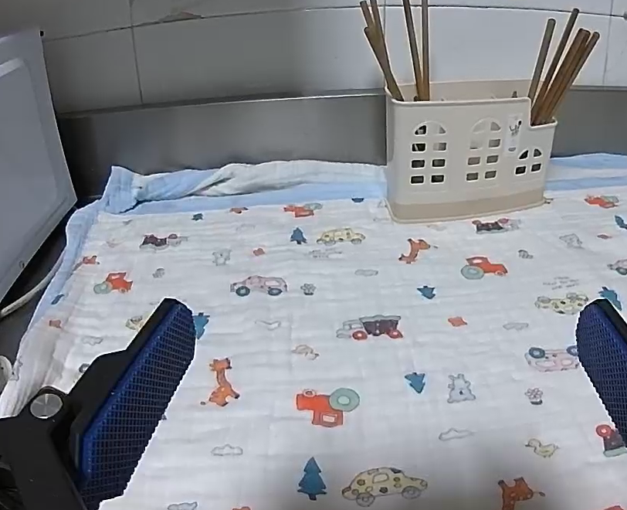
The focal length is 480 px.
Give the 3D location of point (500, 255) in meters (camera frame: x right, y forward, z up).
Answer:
(0.190, 0.460, -0.004)

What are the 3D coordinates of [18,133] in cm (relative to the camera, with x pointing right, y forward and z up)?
(-33.5, 44.7, 11.6)

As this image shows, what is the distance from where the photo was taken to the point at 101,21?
1.739 feet

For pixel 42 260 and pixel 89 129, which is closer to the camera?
pixel 42 260

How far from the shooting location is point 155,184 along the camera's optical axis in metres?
0.601

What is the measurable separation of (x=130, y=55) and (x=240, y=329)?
0.397 metres

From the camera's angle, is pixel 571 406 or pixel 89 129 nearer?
pixel 571 406

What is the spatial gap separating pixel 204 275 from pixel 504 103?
0.353m

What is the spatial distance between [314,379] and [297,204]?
10.58 inches

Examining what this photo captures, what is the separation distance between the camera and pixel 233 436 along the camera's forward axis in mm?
318

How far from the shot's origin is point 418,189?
0.506 metres

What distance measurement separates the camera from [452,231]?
50.1cm

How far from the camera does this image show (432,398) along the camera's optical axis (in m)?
0.332

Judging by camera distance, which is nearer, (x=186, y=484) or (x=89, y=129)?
(x=186, y=484)

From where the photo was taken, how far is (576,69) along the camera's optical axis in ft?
1.281

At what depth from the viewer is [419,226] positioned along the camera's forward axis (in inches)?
20.33

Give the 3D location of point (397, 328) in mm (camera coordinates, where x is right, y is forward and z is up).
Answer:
(69, 396, -63)

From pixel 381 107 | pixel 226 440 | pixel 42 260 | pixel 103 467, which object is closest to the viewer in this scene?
pixel 103 467

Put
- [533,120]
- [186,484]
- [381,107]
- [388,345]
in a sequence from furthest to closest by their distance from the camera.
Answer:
[381,107]
[533,120]
[388,345]
[186,484]

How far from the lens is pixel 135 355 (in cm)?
9.6

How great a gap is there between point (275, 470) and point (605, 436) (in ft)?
0.742

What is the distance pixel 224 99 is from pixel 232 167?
0.286 ft

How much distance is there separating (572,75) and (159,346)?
17.92 inches
